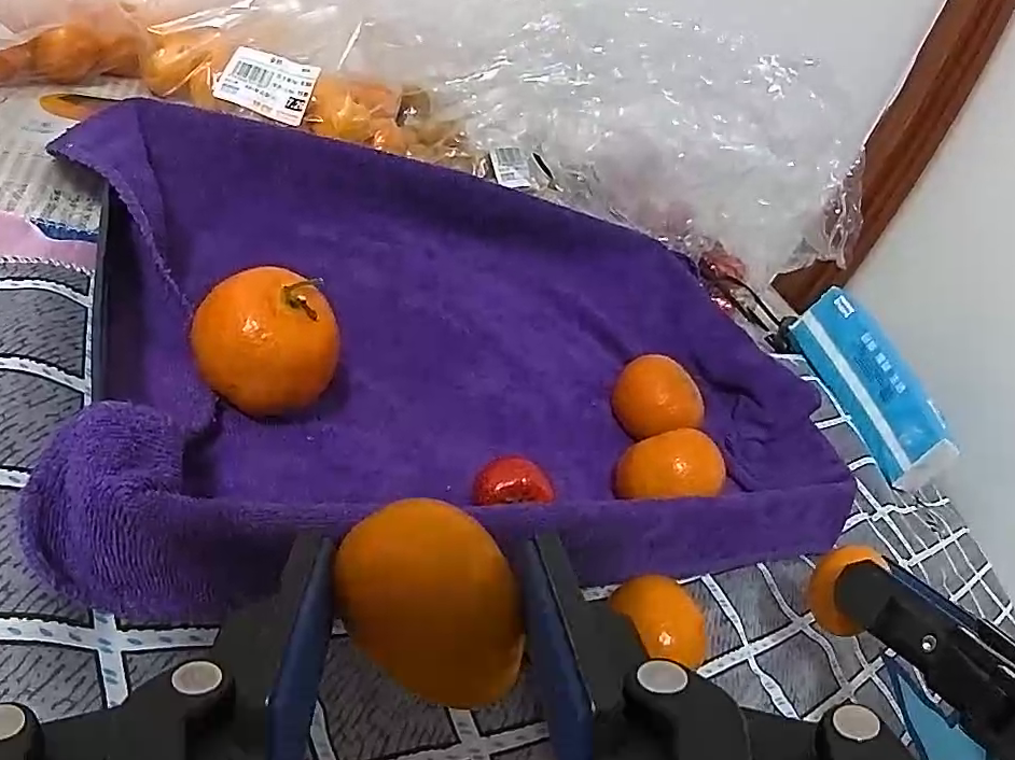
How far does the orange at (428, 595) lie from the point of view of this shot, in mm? 106 millimetres.
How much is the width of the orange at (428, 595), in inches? 1.2 inches.
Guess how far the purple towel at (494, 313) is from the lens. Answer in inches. 11.9 inches.
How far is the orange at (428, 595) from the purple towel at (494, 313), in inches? 8.3 inches.
